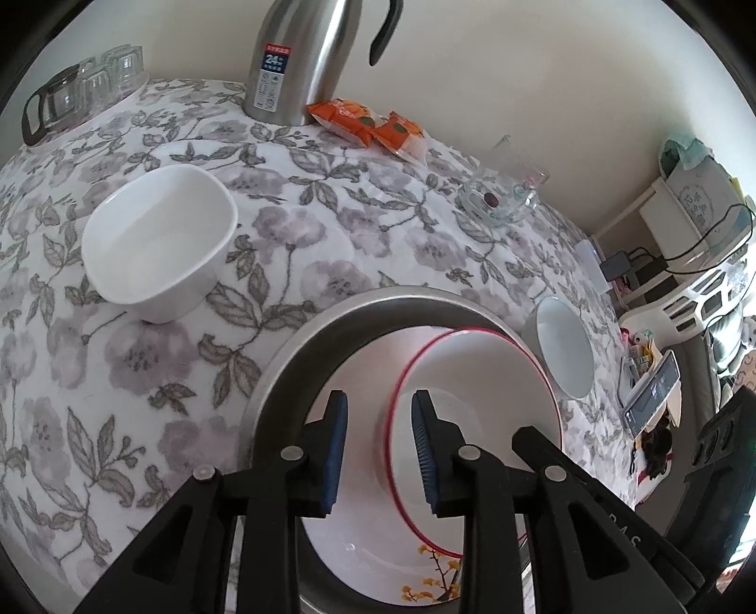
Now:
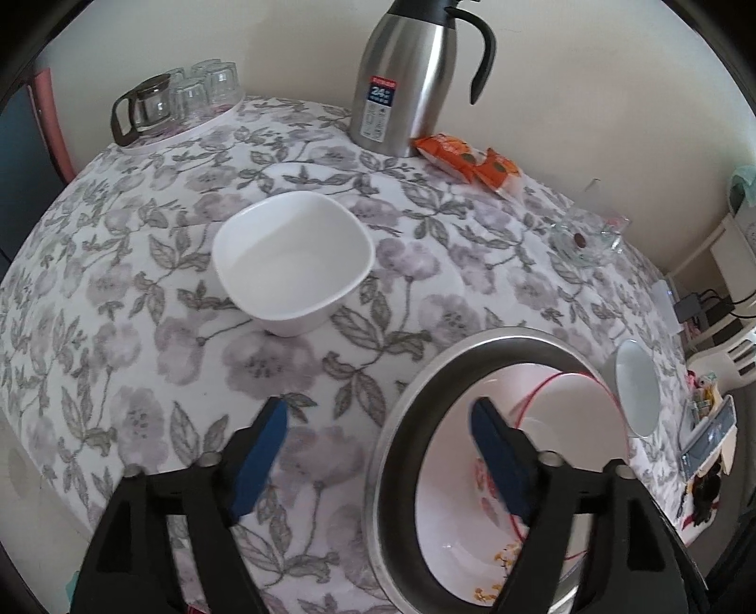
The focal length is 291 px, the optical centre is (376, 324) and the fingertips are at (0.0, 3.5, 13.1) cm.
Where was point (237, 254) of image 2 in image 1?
[109, 241]
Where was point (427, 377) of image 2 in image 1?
[296, 347]
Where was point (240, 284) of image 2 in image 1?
[109, 272]
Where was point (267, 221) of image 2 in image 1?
[139, 202]
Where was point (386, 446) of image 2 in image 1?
[252, 429]
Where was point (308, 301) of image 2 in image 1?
[166, 280]
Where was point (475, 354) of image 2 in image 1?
[355, 319]
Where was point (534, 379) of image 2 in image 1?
[423, 341]
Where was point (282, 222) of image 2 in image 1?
[154, 201]
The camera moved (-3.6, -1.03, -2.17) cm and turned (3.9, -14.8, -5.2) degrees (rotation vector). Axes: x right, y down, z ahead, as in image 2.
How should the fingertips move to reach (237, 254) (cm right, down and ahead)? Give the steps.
Same point in image 1: (109, 241)
Lens distortion: too large to triangulate
Depth by eye ≈ 21.2 cm
Right of the camera ≈ -11.3 cm
Down from the camera ≈ -5.7 cm
From the fingertips = (right, down, depth) - fingertips = (-11.3, -5.7, 21.2) - (0.0, 3.5, 13.1) = (-11.3, -9.2, 8.1) cm
Between the fingers? no
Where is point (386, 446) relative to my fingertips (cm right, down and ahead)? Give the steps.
Same point in image 1: (252, 429)
Lens distortion: too large to triangulate
Depth by eye ≈ 14.7 cm
Right of the camera ≈ 0.5 cm
Down from the camera ≈ 6.5 cm
From the fingertips = (right, down, depth) - fingertips = (0.5, 6.5, 14.7) - (0.0, 3.5, 13.1) = (0.5, 3.0, 1.6) cm
Between the fingers? no
